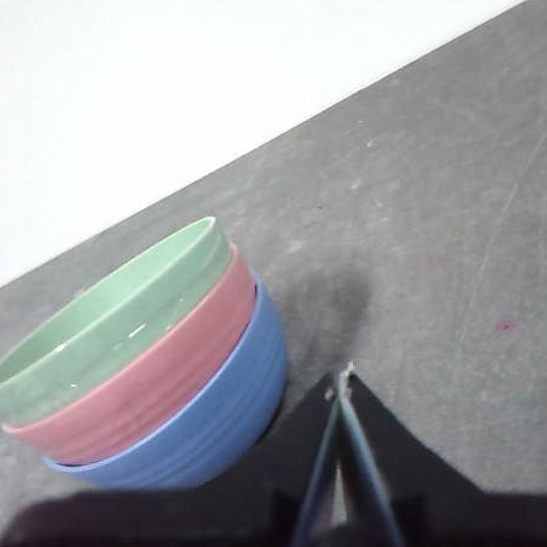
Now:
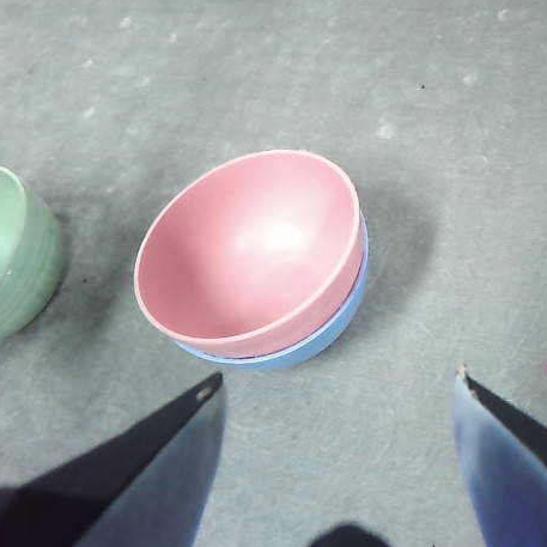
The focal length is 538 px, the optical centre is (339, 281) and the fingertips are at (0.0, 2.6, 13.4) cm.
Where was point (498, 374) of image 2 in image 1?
[455, 358]
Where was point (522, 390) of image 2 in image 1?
[485, 360]
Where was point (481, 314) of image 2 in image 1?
[418, 320]
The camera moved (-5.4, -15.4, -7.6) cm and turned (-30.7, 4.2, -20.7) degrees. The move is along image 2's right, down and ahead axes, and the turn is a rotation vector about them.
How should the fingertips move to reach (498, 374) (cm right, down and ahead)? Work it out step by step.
Match in image 1: (455, 358)
Lens distortion: small
With the camera's turn undone = (455, 358) rotated by (30.7, -4.2, 20.7) degrees = (437, 97)
Parallax in y = 97 - 374 = -277 px
Pixels from centre = 97 - 281 = -184 px
Depth = (focal length * move down - pixels from centre * move ahead) / parallax = (538 * (-15.4) - (-184) * (-7.6)) / (-277) = (-8285.2 - 1398.4) / (-277) = -9683.6 / (-277) = 35.0 cm
Right of the camera = (x - centre x) * depth / focal length = (498 - 339) * 35.0 / 538 = 10.3 cm
Down from the camera = (y - centre y) * depth / focal length = (374 - 281) * 35.0 / 538 = 6.1 cm
Offset = (right, down, depth) - fingertips = (10.3, 6.1, 35.0) - (0.0, 2.6, 13.4) = (10.3, 3.5, 21.6) cm
Between the fingers? no
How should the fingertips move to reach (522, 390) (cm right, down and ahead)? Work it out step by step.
Match in image 1: (485, 360)
Lens distortion: small
With the camera's turn undone = (485, 360) rotated by (30.7, -4.2, 20.7) degrees = (464, 111)
Parallax in y = 111 - 390 = -279 px
Pixels from centre = 111 - 281 = -170 px
Depth = (focal length * move down - pixels from centre * move ahead) / parallax = (538 * (-15.4) - (-170) * (-7.6)) / (-279) = (-8285.2 - 1292) / (-279) = -9577.2 / (-279) = 34.3 cm
Right of the camera = (x - centre x) * depth / focal length = (522 - 339) * 34.3 / 538 = 11.7 cm
Down from the camera = (y - centre y) * depth / focal length = (390 - 281) * 34.3 / 538 = 6.9 cm
Offset = (right, down, depth) - fingertips = (11.7, 6.9, 34.3) - (0.0, 2.6, 13.4) = (11.7, 4.3, 20.9) cm
Between the fingers? no
